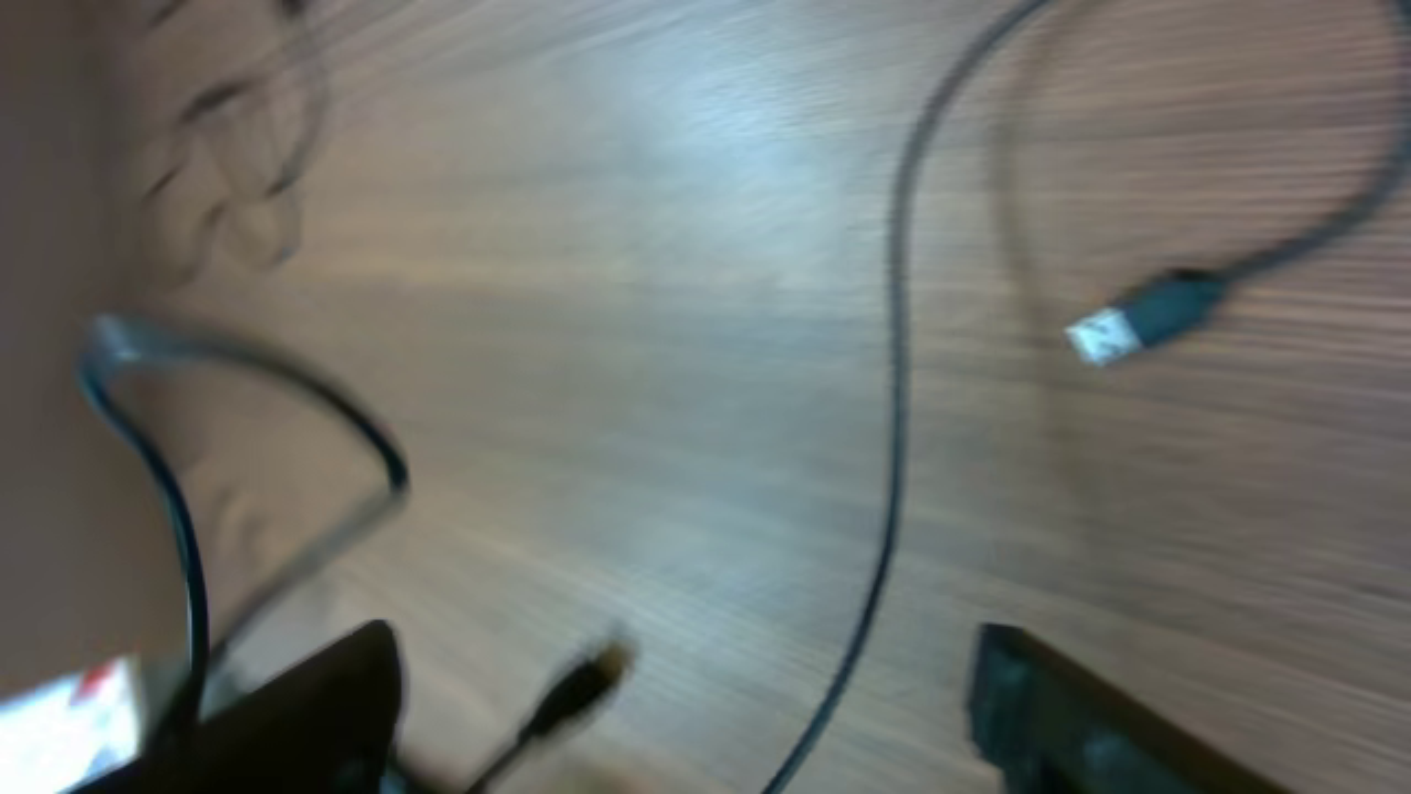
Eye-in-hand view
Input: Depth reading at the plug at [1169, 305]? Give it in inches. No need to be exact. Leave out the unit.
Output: 7
